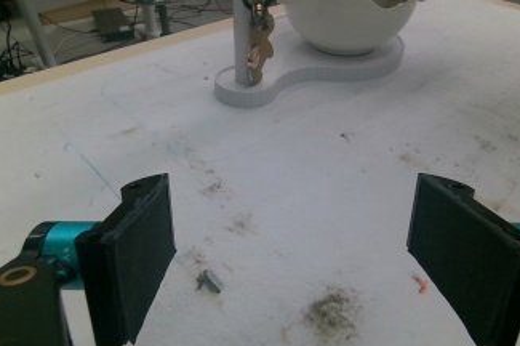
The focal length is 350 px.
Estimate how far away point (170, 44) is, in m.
0.412
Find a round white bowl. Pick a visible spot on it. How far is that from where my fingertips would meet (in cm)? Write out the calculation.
Where the fingertips would meet: pixel (290, 215), depth: about 11.4 cm
Round white bowl: pixel (344, 28), depth: about 32.8 cm
Forward = object depth - fingertip depth = 32.8 - 11.4 = 21.4 cm
Right of the fingertips: about 7.0 cm
Down from the fingertips: about -16.3 cm
Total distance = sqrt(forward^2 + right^2 + down^2) = sqrt(21.4^2 + 7.0^2 + (-16.3)^2) = 27.8 cm
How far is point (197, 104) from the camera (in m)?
0.315
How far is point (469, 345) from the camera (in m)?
0.167
